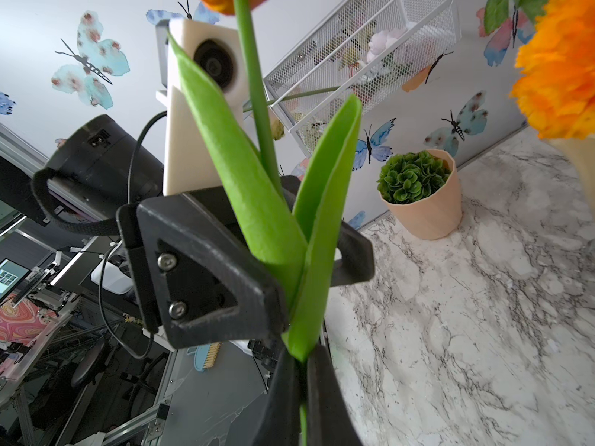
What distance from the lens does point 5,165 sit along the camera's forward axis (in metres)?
0.53

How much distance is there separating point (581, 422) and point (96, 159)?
495 millimetres

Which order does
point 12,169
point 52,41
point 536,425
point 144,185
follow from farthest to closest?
point 12,169, point 52,41, point 536,425, point 144,185

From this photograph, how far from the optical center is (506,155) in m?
0.51

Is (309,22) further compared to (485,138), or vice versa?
(485,138)

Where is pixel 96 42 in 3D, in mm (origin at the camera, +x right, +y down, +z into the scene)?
(-363, -303, 447)

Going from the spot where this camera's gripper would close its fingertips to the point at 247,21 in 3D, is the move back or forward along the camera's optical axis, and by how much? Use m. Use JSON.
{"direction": "back", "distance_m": 0.017}

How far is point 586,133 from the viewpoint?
0.345 feet

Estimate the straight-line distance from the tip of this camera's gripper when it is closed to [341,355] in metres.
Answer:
0.43

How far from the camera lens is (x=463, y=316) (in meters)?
0.39

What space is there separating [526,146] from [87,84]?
0.87 m

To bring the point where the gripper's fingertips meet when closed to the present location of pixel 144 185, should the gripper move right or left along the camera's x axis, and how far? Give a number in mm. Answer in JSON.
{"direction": "left", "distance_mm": 99}

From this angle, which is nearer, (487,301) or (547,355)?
(547,355)

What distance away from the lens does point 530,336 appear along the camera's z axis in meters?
0.33

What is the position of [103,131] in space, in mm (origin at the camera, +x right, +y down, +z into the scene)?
(-117, -51, 150)

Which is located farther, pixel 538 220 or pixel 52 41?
pixel 52 41

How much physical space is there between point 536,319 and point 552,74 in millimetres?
359

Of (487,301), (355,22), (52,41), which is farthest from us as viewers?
(52,41)

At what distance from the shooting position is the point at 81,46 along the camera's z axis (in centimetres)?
44.9

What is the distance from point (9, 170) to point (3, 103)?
133mm

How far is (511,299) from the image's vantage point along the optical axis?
1.204ft

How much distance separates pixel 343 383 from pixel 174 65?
0.49 metres

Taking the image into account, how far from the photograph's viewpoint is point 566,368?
0.30m

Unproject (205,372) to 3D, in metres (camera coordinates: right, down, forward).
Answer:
(-0.245, 0.372, 0.668)

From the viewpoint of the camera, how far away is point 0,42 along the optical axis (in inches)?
17.35

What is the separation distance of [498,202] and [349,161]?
0.52m

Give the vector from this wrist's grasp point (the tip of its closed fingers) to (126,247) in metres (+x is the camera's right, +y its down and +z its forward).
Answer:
(-0.081, -0.039, 0.021)
